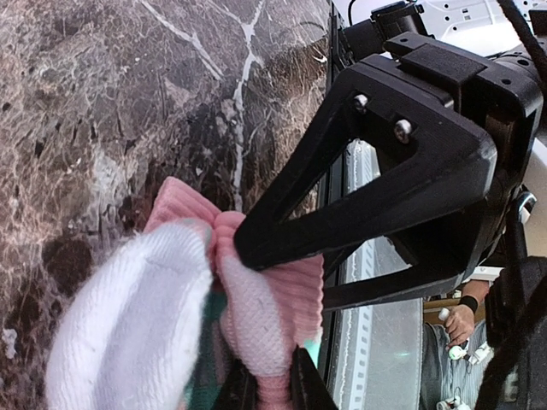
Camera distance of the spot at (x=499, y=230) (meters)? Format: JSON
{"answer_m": 0.086}
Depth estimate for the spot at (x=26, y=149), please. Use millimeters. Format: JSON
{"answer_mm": 64}
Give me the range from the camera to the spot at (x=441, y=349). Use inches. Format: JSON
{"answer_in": 27.9}
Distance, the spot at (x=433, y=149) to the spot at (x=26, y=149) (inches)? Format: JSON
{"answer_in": 4.5}
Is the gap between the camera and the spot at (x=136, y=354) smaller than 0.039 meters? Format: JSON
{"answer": false}
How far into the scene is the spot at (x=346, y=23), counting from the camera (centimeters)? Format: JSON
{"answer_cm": 53.6}
